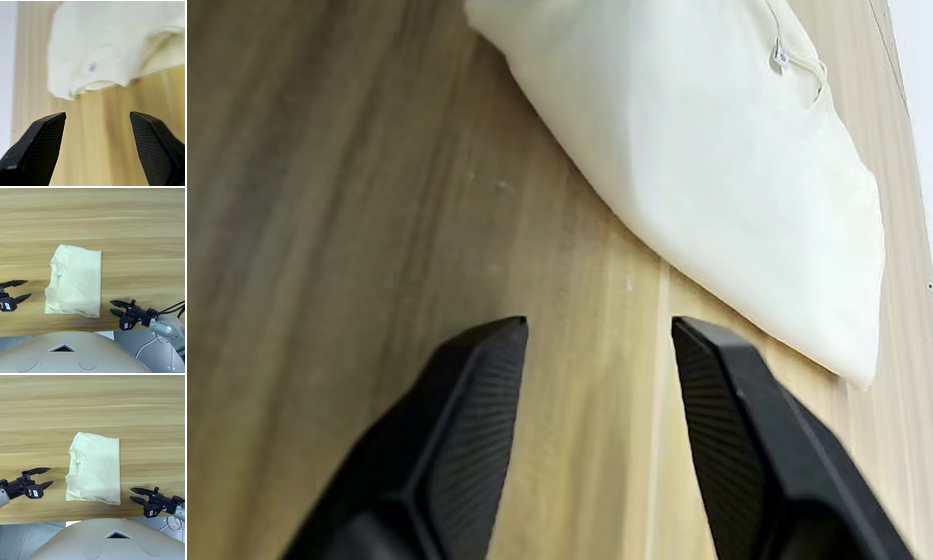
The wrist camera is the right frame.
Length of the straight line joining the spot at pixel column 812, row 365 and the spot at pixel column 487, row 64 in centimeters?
22.2

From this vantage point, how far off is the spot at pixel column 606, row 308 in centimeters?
13.2

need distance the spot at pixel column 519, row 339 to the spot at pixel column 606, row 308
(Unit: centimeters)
4.3

